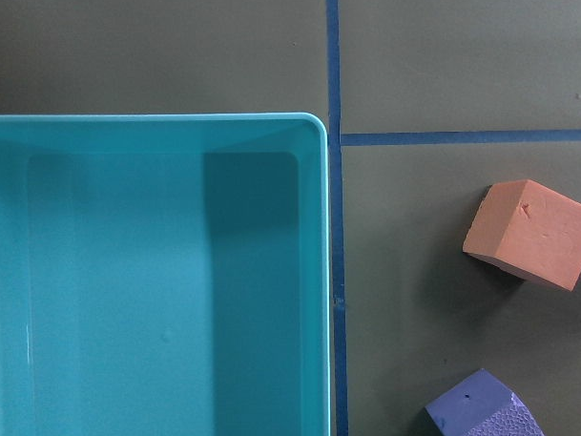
If you stretched a string from the surface at <399, 378> straight to the surface at <428, 172>, how long would it be?
Just about 0.175 m.

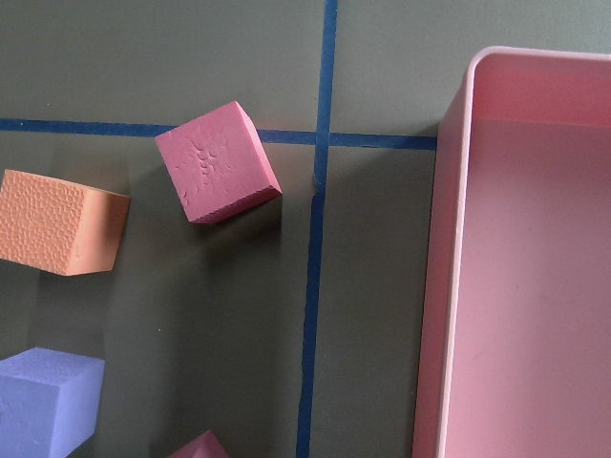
If you stretched a string from the surface at <200, 253> straight to the surface at <571, 135>, how long would it be?
Just about 0.295 m.

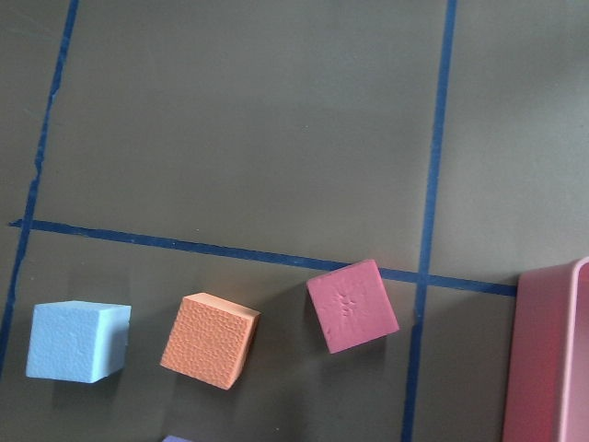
If you stretched a string from the surface at <363, 420> straight to the surface at <554, 125>, how long would it be?
Just about 0.338 m.

